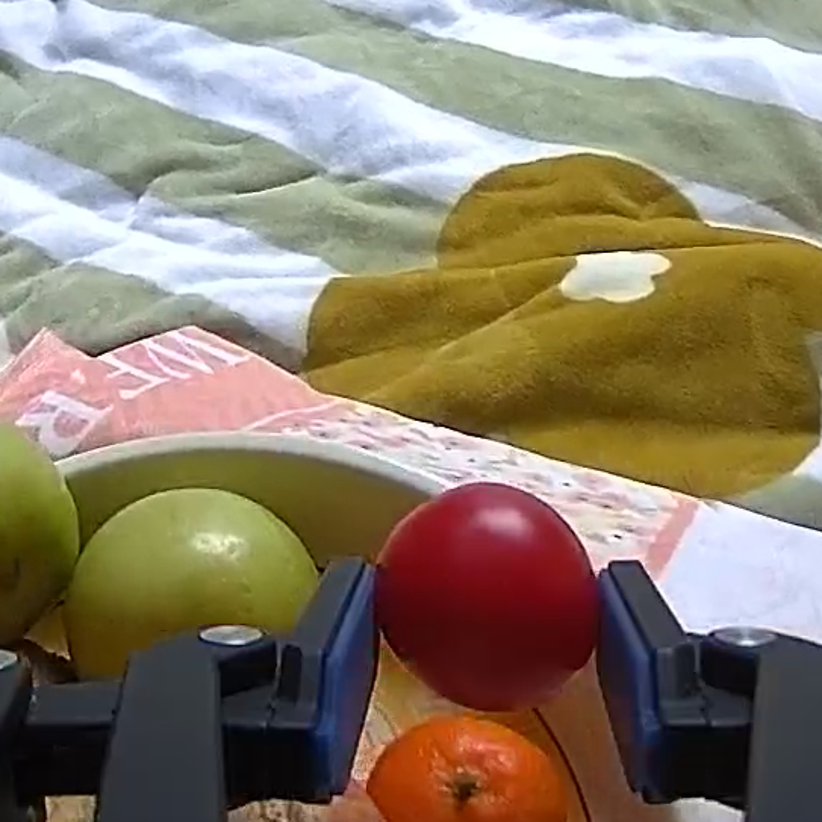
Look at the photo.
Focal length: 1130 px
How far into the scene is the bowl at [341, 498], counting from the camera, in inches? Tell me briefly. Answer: The depth of the bowl at [341, 498] is 9.7 inches.
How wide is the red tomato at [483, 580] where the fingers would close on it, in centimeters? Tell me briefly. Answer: Edge to edge, the red tomato at [483, 580] spans 3.0 centimeters.
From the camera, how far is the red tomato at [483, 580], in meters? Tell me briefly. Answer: The estimated depth of the red tomato at [483, 580] from the camera is 0.138 meters.
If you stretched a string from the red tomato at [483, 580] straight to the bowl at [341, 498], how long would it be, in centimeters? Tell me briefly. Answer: The red tomato at [483, 580] and the bowl at [341, 498] sit about 11.2 centimeters from each other.
